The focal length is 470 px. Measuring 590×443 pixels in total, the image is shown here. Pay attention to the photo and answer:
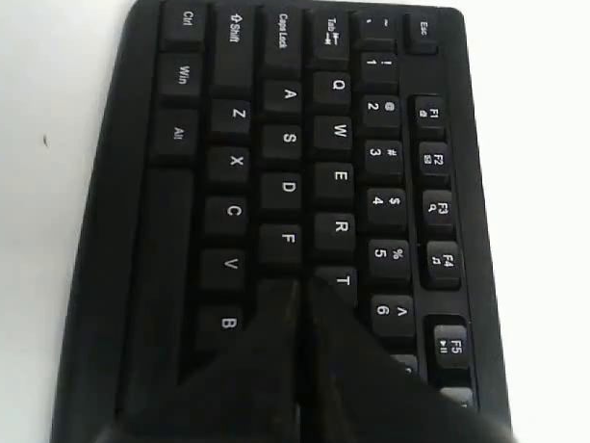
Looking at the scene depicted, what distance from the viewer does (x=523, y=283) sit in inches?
7.52

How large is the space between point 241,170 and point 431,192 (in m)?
0.069

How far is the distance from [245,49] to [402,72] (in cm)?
6.3

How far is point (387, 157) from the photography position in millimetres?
175

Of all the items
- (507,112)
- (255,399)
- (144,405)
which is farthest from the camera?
(507,112)

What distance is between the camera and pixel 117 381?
5.94 inches

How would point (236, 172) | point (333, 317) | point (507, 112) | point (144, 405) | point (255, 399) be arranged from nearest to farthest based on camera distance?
point (255, 399), point (333, 317), point (144, 405), point (236, 172), point (507, 112)

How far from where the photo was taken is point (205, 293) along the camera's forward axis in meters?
0.159

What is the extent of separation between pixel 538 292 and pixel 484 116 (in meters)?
0.078

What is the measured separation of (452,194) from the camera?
174 millimetres

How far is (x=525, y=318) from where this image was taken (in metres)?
0.187

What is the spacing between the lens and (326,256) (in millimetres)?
164

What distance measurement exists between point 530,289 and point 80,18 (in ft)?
0.710

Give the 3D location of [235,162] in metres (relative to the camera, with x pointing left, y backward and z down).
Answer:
(0.021, -0.170, -0.021)

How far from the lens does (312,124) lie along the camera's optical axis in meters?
0.176

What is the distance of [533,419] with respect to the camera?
7.01 inches

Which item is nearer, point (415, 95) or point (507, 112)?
point (415, 95)

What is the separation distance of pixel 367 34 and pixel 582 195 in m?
0.115

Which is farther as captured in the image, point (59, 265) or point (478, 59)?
point (478, 59)

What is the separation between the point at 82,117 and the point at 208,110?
0.176ft

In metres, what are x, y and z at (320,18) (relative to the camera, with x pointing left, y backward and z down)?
(-0.010, -0.188, -0.081)

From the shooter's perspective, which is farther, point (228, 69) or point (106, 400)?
point (228, 69)

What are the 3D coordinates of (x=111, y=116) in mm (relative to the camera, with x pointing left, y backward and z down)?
(68, -176, -39)
